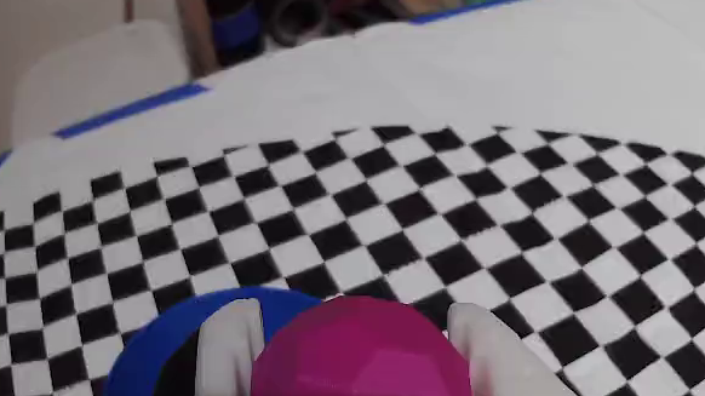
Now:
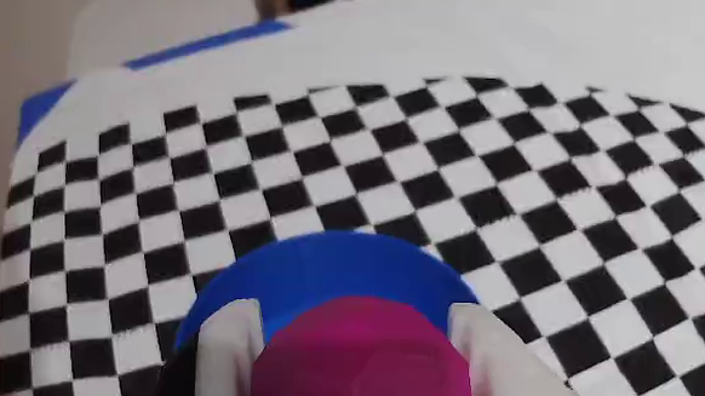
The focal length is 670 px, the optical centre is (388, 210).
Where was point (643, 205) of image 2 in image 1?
[551, 238]
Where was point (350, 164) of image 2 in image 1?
[263, 220]
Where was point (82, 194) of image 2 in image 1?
[21, 261]
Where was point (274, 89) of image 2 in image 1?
[190, 152]
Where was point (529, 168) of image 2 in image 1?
[435, 212]
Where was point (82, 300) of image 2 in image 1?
[25, 360]
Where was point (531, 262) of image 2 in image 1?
[438, 303]
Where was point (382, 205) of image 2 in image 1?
[292, 258]
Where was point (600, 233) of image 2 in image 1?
[506, 269]
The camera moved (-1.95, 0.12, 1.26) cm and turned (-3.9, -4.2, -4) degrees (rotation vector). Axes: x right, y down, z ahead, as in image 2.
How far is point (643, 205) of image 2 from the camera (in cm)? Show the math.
Same point in image 1: (551, 238)
Lens distortion: too large to triangulate
Depth by eye ≈ 29.0 cm
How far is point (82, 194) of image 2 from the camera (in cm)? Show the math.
Same point in image 1: (21, 261)
Lens distortion: too large to triangulate
Depth by eye ≈ 31.5 cm
